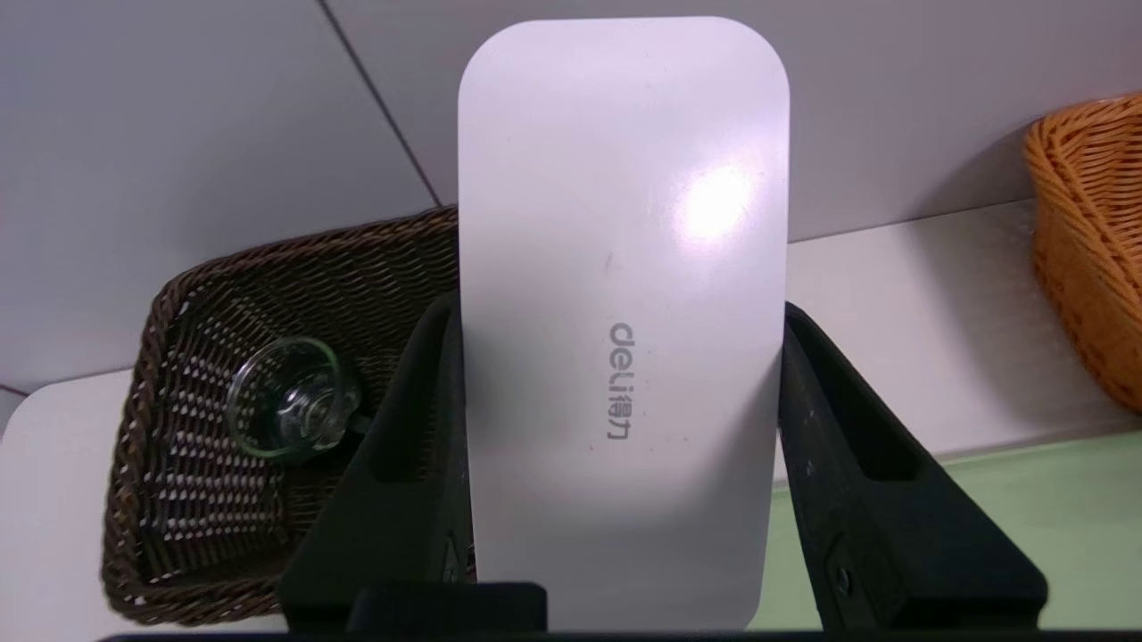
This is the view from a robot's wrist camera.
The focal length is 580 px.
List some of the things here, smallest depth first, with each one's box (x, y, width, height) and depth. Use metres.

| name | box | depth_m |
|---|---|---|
| light green mat | [749, 432, 393, 198] | 0.303 |
| dark brown wicker basket | [102, 208, 356, 417] | 0.313 |
| orange wicker basket | [1025, 94, 117, 317] | 0.337 |
| clear glass cup | [226, 337, 142, 126] | 0.379 |

